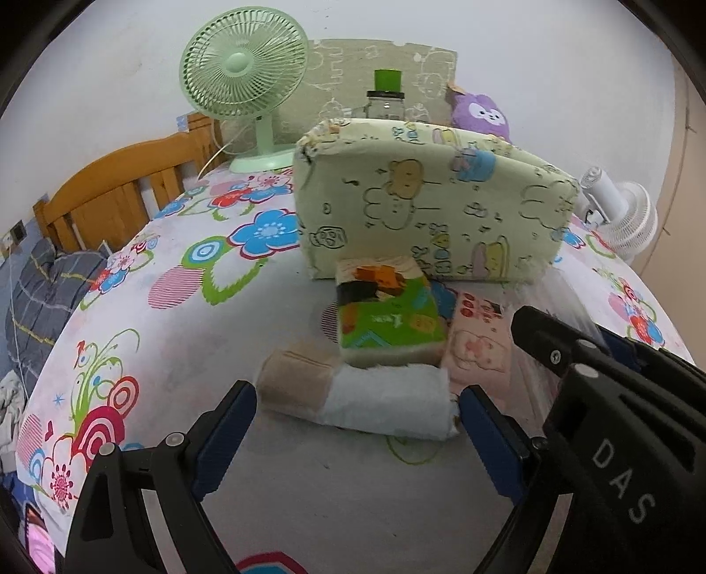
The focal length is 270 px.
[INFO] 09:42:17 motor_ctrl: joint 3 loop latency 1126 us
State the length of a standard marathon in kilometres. About 42.2 km
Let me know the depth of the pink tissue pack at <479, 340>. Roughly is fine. approximately 0.14 m
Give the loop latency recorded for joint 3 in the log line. 1126 us
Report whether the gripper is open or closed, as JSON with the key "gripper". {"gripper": "open"}
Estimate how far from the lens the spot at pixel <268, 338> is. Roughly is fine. approximately 0.16 m
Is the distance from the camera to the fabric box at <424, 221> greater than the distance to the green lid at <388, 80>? nope
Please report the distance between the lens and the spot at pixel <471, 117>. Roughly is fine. approximately 0.44 m
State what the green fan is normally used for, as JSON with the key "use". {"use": "moving air to cool people or a room"}
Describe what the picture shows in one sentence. A black gripper reaches over a table with a floral cloth, where a white and brown bundle, small colourful packs, a cream printed fabric box and a green fan can be seen.
